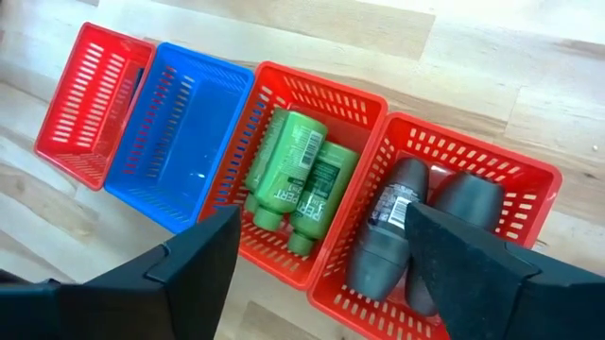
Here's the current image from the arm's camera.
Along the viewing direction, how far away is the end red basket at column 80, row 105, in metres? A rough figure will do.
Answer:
The camera is 0.35 metres from the end red basket at column 80, row 105.
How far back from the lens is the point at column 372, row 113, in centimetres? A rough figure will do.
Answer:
It's roughly 24 centimetres from the lens.
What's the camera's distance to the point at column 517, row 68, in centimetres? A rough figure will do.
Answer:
Looks like 25 centimetres.
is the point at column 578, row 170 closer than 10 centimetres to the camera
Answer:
no
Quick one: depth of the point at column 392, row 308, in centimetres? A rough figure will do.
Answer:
The depth is 25 centimetres.
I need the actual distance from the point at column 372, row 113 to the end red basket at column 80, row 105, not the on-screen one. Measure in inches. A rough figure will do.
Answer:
Straight line: 13 inches.
